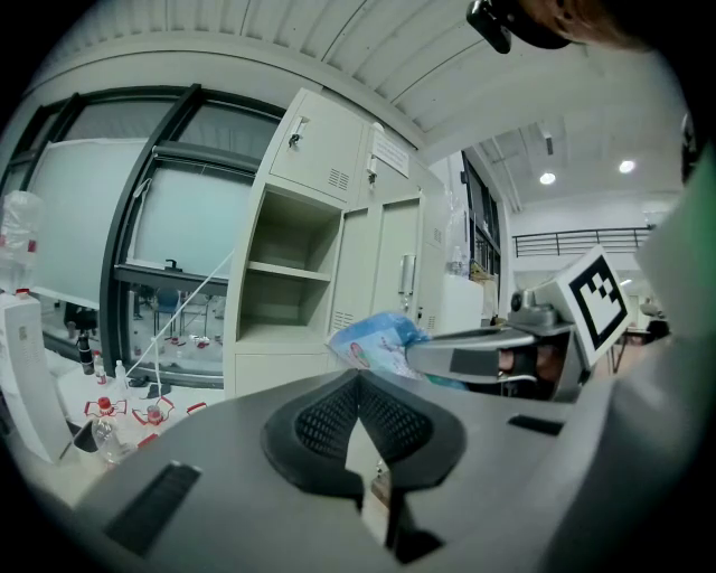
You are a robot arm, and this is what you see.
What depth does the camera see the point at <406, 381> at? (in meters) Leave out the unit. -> 0.089
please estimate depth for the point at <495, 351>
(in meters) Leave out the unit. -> 0.096
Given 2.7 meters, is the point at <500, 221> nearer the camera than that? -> no
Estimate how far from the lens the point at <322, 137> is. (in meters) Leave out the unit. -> 0.457
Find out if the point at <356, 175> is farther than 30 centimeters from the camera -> yes
